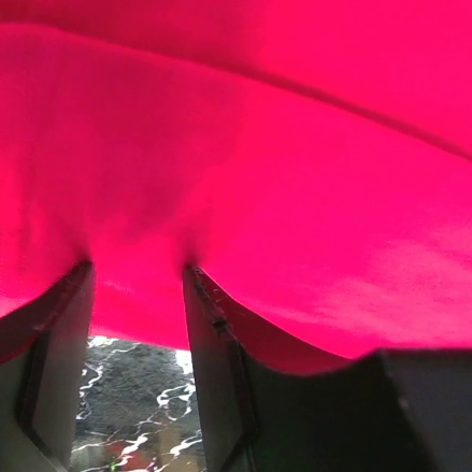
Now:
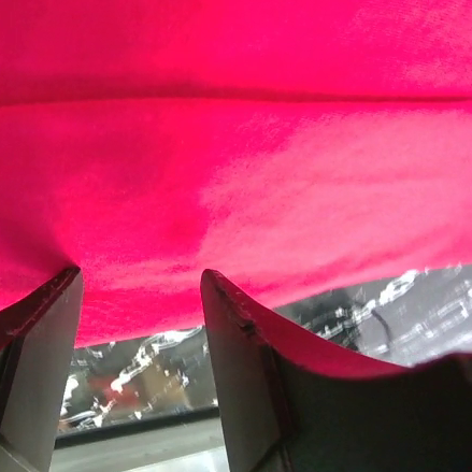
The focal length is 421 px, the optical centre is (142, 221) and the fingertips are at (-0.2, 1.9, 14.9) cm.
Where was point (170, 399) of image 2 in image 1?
[180, 469]
